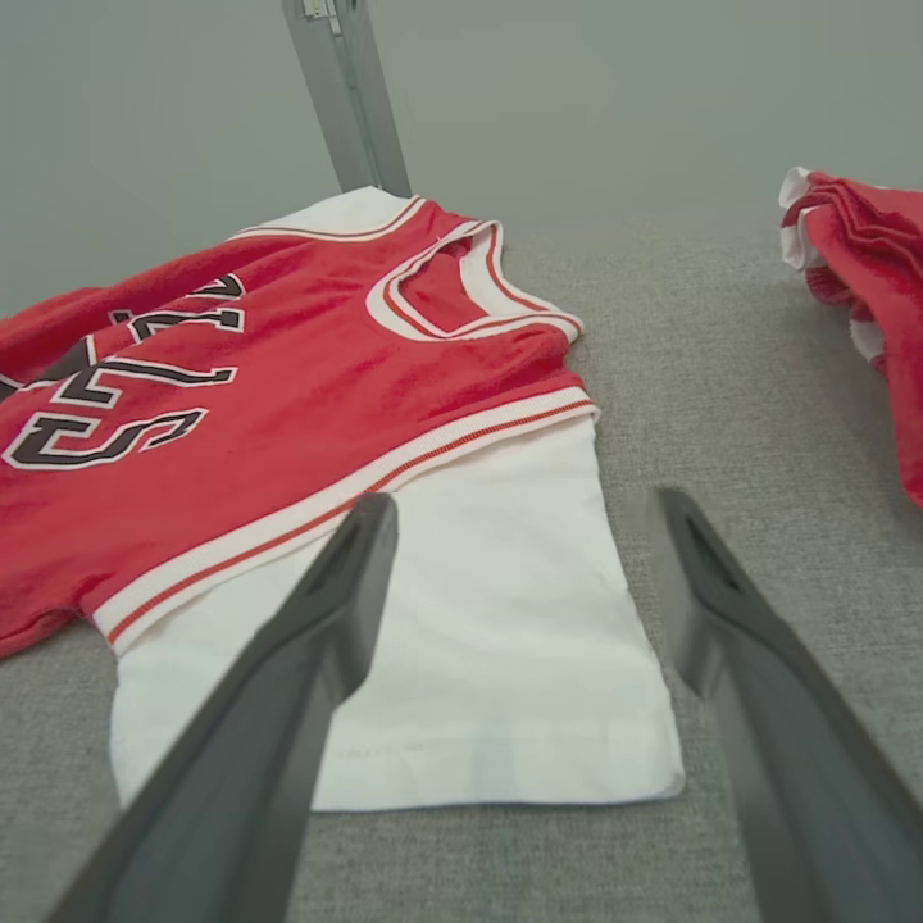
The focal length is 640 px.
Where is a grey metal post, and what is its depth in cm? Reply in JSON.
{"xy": [354, 66], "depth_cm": 60.0}
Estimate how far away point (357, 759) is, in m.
0.15
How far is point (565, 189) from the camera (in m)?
0.67
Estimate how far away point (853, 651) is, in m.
0.15
